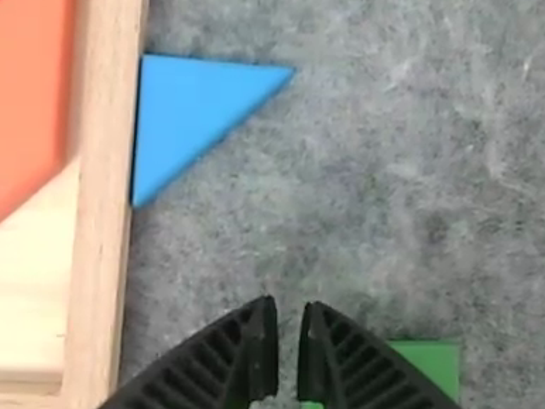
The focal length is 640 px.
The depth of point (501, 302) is 0.155 m.
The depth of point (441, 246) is 0.155 m.
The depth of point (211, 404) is 0.099 m.
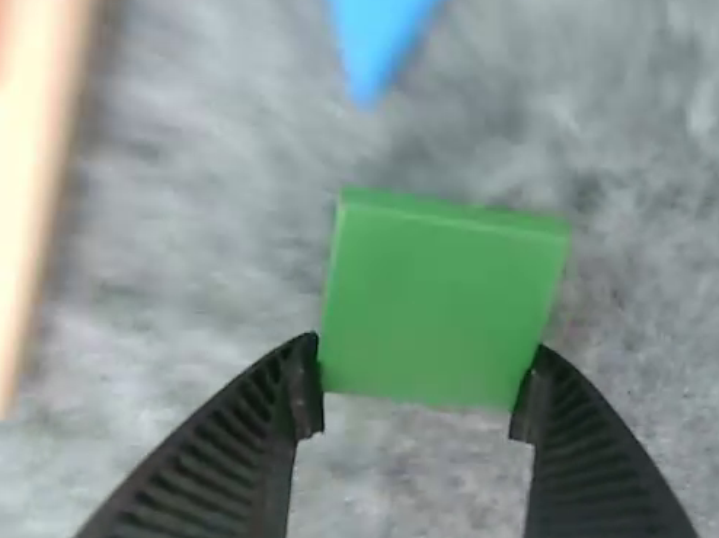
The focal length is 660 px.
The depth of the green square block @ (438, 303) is 0.113 m.
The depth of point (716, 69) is 0.114 m.
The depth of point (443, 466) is 0.151 m.
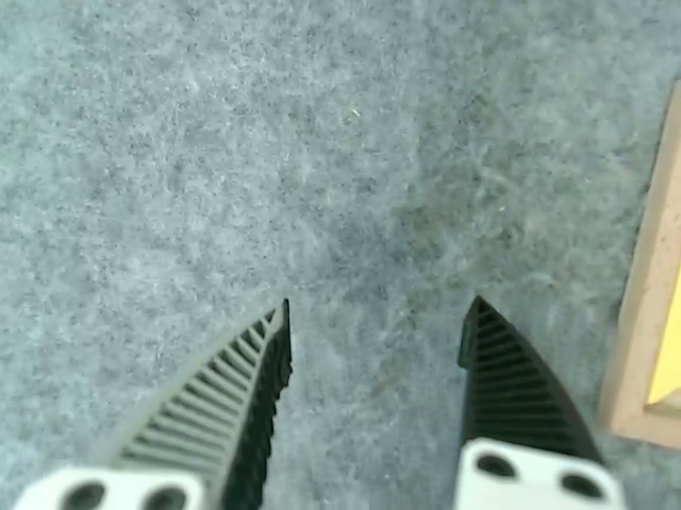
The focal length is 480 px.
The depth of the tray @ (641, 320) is 0.148 m.
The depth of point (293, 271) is 0.153 m.
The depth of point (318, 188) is 0.153 m.
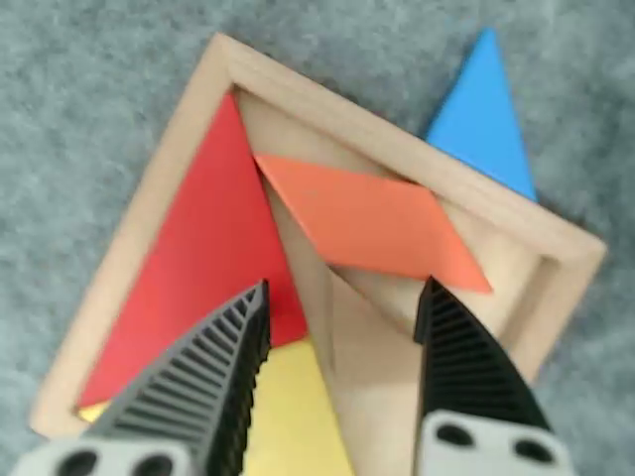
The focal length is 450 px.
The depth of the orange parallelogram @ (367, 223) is 0.111 m.
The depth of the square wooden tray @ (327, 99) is 0.107 m.
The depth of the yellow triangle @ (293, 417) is 0.121 m.
